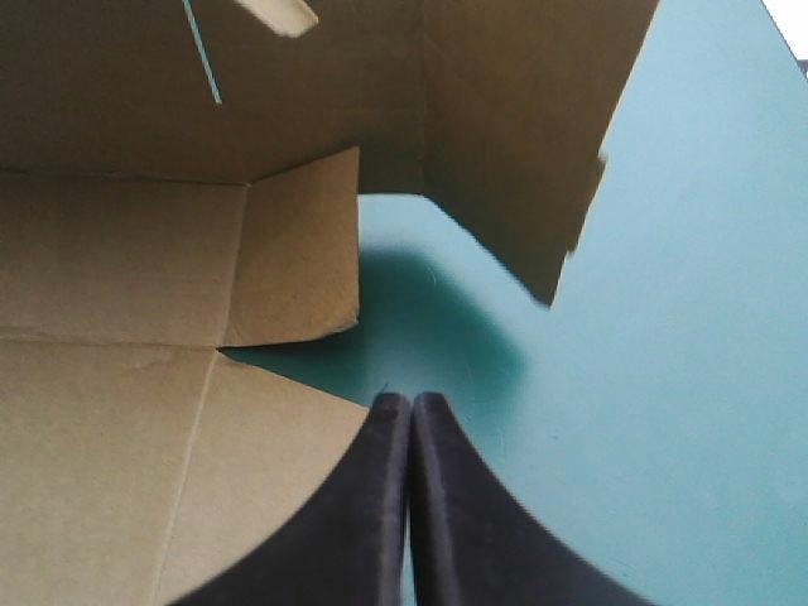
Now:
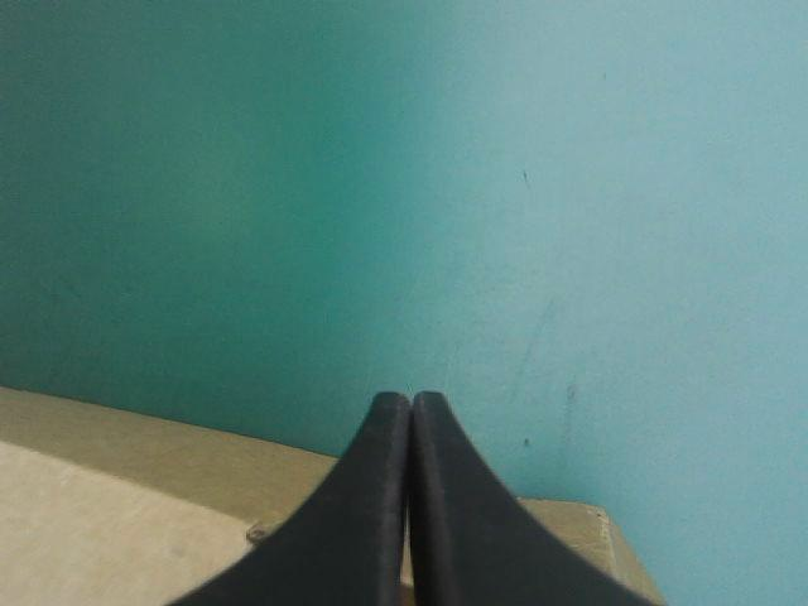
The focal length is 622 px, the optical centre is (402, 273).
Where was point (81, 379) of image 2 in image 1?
out of view
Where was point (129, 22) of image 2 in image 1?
out of view
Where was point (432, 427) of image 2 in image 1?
on the gripper
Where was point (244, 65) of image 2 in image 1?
out of view
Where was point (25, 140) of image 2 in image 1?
out of view
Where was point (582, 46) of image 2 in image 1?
out of view
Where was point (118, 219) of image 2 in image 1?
out of view
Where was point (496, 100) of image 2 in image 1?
out of view
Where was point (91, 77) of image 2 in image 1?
out of view
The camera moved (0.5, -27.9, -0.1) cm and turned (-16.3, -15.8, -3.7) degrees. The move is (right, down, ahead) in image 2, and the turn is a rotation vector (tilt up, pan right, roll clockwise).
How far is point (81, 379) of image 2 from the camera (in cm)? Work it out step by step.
In image 1: out of view, so can't triangulate
Depth ≈ 43.4 cm
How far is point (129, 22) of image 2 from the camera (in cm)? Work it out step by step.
In image 1: out of view, so can't triangulate
Depth ≈ 52.6 cm
